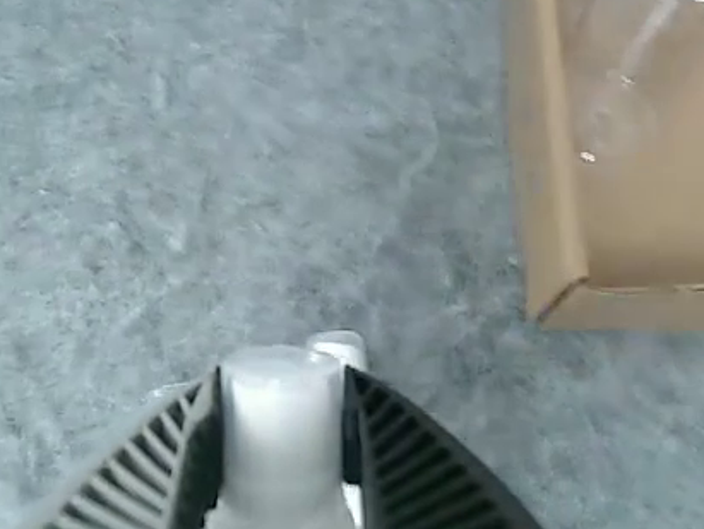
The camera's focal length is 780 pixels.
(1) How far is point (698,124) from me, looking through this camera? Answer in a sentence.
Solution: From where the picture was taken, point (698,124) is about 0.328 m away.
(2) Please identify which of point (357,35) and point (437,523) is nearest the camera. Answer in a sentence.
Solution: Weighing point (357,35) against point (437,523) for camera distance, the nearer is point (437,523).
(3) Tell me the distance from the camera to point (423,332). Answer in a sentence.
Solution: From the look of it, point (423,332) is 0.299 m from the camera.
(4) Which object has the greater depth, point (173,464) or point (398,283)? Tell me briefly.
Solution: For point (173,464) versus point (398,283), the deeper object is point (398,283).
